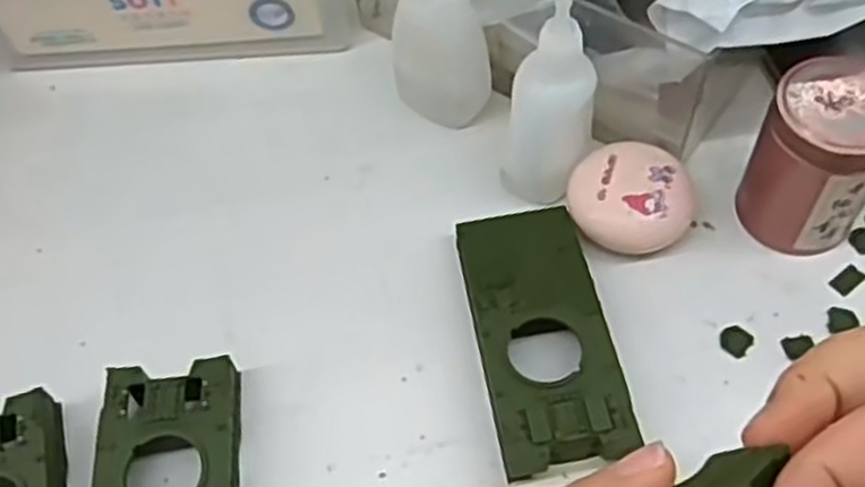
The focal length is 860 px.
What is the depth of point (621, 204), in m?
0.330
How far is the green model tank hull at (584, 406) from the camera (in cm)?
31.8
